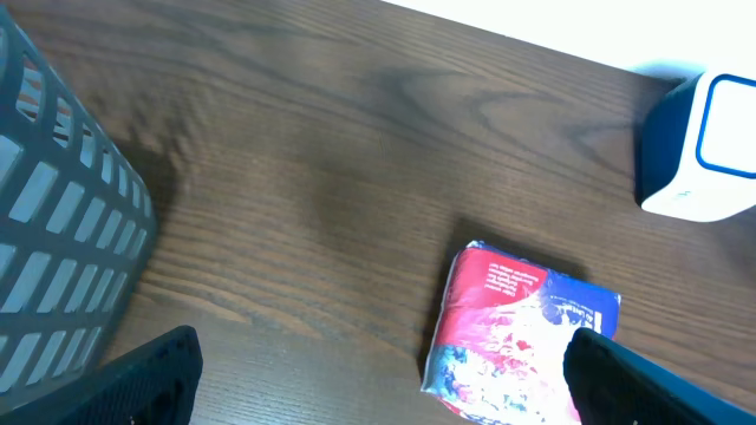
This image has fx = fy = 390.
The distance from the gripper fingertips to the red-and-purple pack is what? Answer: 21.5 centimeters
